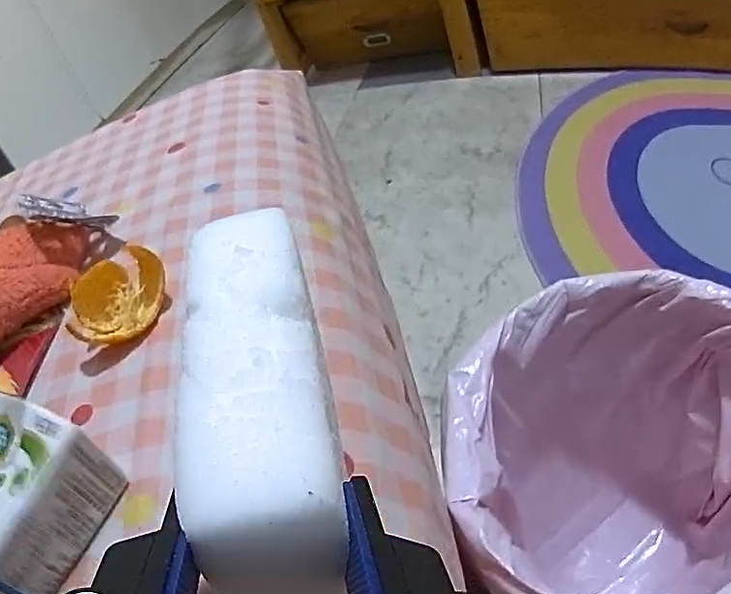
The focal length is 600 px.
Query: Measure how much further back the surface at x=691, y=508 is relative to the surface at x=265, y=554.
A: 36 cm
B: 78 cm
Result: A
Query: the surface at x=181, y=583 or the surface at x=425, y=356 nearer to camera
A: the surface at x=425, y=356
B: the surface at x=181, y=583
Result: B
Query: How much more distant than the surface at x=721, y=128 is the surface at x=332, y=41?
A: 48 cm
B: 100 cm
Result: A
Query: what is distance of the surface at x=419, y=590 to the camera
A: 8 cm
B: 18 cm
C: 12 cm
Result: A
